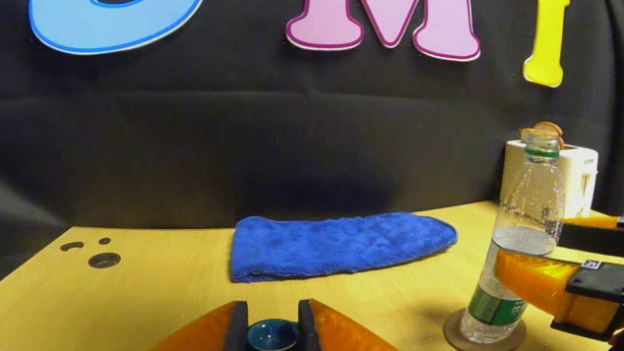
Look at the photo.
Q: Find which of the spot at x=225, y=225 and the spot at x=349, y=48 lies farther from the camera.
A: spot at x=225, y=225
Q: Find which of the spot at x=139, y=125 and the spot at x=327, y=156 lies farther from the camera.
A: spot at x=327, y=156
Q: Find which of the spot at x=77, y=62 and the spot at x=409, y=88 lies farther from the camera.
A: spot at x=409, y=88
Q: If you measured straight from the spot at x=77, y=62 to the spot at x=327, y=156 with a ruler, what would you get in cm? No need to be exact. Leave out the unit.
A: 41
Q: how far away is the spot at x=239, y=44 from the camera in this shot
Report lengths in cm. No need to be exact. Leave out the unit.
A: 38
